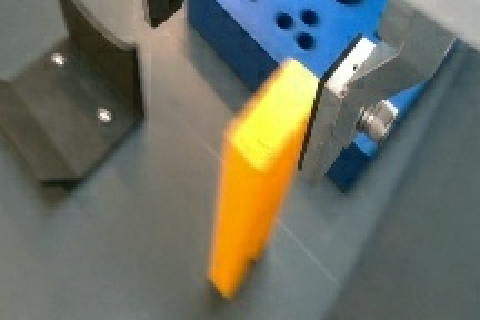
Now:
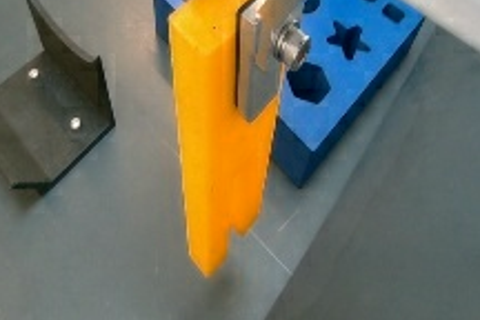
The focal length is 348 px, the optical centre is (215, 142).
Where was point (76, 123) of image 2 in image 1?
[105, 115]
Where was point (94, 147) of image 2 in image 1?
[124, 142]
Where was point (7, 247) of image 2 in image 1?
[33, 249]
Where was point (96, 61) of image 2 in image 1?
[131, 49]
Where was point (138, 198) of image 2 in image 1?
[173, 199]
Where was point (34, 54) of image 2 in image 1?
[57, 39]
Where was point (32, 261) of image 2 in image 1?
[60, 264]
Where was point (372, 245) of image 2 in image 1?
[437, 262]
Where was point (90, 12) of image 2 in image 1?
out of view
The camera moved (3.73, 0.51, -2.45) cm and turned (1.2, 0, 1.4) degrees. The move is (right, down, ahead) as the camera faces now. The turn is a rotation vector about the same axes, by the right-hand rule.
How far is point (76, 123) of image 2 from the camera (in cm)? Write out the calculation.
Same point in image 1: (105, 115)
Lens distortion: small, but non-square pixels can throw off triangulation
Depth ≈ 35.2 cm
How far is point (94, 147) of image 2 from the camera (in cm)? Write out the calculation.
Same point in image 1: (124, 142)
Lens distortion: small
Corrected for the turn = (124, 142) rotated by (-1.2, 0, -1.4) degrees = (124, 152)
Shift in x = 124 - 94 = 30 px
Pixels from centre = 124 - 215 = -91 px
Depth = (focal length · move right - pixels from centre · move ahead) / shift = (348 · 3.73 - (-91) · (-2.45)) / 30 = (1298.04 - 222.95) / 30 = 1075.09 / 30 = 35.8 cm
